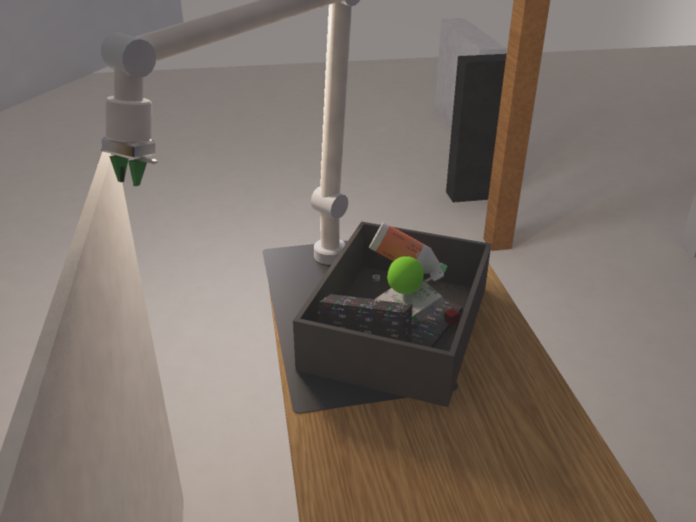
Q1. Can you tell how far the point at column 398, row 275 is from the camera?
A1. About 133 cm

Q2. Answer this for the image: the bottle near column 404, row 247 closer to the camera than the point at column 437, row 472? Reply YES or NO.
A2. NO

Q3. Tell me the distance between the camera and the cube near column 451, row 317.
A3. About 139 cm

Q4. Say which is nearer to the lens: the point at column 393, row 316 or the point at column 337, row 214.
A4. The point at column 393, row 316

Q5. What depth would a depth sensor at the camera report for the point at column 403, row 390?
A5. About 123 cm

